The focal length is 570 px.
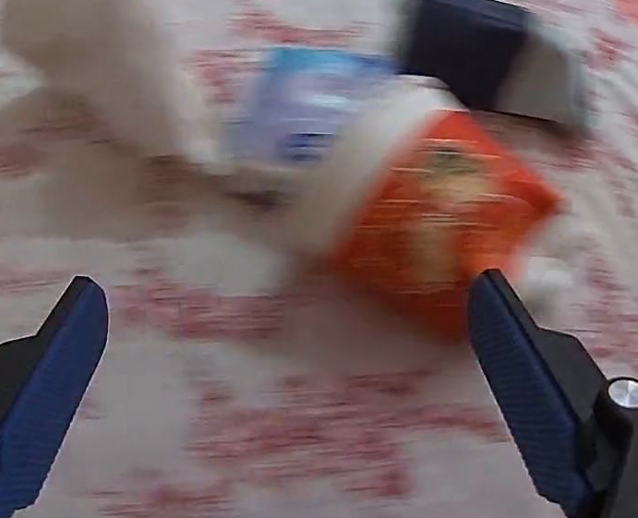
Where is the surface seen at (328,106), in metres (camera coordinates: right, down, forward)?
(0.004, -0.057, 0.209)

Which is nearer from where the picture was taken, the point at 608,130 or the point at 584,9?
the point at 608,130

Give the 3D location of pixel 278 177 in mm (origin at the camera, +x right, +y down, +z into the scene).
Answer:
(-14, -28, 195)

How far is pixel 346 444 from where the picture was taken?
16.2cm

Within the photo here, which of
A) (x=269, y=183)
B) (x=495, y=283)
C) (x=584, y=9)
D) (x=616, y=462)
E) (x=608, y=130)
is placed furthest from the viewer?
(x=584, y=9)

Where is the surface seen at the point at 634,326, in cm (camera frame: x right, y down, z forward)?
(12.1, 3.2, 19.6)

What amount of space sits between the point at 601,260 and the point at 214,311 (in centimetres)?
15.0

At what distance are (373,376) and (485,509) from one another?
0.055m

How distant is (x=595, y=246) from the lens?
8.47 inches

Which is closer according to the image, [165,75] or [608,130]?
[165,75]

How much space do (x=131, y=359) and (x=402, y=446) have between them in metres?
0.084

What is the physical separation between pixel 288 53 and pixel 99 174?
0.093m

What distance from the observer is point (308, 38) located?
26.5cm

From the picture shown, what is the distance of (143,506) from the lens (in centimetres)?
14.3

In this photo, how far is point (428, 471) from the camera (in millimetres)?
160

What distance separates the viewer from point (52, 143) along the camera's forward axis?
0.676 ft

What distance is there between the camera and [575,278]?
0.205 metres

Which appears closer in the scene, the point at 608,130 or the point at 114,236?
the point at 114,236

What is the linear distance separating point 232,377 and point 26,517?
0.247 feet

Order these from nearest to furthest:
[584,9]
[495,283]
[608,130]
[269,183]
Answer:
1. [495,283]
2. [269,183]
3. [608,130]
4. [584,9]

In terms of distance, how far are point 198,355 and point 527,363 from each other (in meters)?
0.106

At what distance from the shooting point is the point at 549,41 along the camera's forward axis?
23.2 centimetres

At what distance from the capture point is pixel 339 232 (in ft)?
0.553
